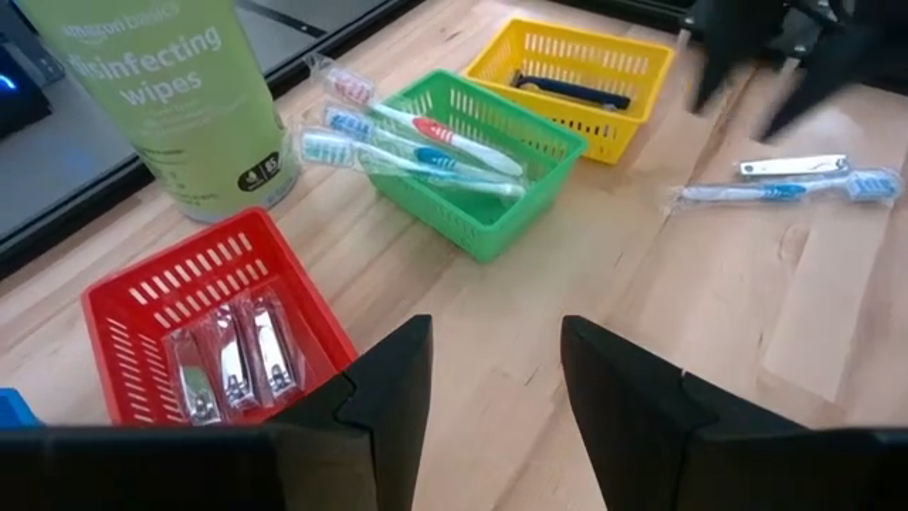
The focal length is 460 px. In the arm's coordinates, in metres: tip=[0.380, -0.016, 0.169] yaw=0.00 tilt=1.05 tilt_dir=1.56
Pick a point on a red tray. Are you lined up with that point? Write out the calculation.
Red tray: pixel (237, 257)
Going straight down, the gripper lands at: (475, 507)
Error right in the picture ≈ -0.159 m
Error up in the picture ≈ 0.145 m
Picture right, in the arm's axes = (cos(yaw), sin(yaw)) = (cos(0.00), sin(0.00)) = (1.000, 0.000)
Picture up, in the arm's axes = (-sin(yaw), cos(yaw)) = (0.000, 1.000)
Move = error right · picture right + error up · picture up = -0.159 · (1.000, 0.000) + 0.145 · (0.000, 1.000) = (-0.159, 0.145) m
Goal = tip + move = (0.380, -0.016) + (-0.159, 0.145) = (0.221, 0.129) m
Distance to move = √((-0.159)² + 0.145²) = 0.215 m
Lined up (within 0.02 m)? 0.215 ≥ 0.02, so no
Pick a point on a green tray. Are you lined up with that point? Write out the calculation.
Green tray: pixel (544, 142)
Going straight down, the gripper lands at: (475, 507)
Error right in the picture ≈ 0.056 m
Error up in the picture ≈ 0.239 m
Picture right, in the arm's axes = (cos(yaw), sin(yaw)) = (cos(0.00), sin(0.00)) = (1.000, 0.000)
Picture up, in the arm's axes = (-sin(yaw), cos(yaw)) = (0.000, 1.000)
Move = error right · picture right + error up · picture up = 0.056 · (1.000, 0.000) + 0.239 · (0.000, 1.000) = (0.056, 0.239) m
Goal = tip + move = (0.380, -0.016) + (0.056, 0.239) = (0.436, 0.223) m
Distance to move = √(0.056² + 0.239²) = 0.245 m
Lined up (within 0.02 m)? 0.245 ≥ 0.02, so no
